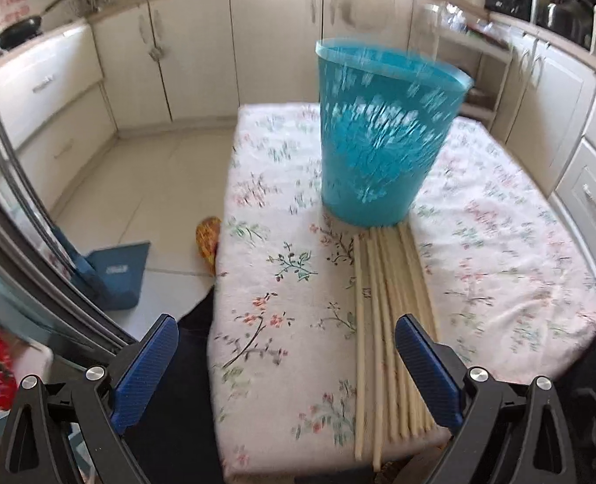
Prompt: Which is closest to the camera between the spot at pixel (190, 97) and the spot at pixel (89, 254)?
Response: The spot at pixel (89, 254).

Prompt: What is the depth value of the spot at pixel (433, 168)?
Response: 382 millimetres.

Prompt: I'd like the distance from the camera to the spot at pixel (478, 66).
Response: 803 millimetres.

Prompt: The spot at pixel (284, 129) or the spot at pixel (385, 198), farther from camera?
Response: The spot at pixel (284, 129).

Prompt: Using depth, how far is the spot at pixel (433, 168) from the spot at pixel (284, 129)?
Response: 247 millimetres.

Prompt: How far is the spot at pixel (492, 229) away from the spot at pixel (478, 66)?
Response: 1055 millimetres.

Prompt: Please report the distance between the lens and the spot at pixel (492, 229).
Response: 300 millimetres.

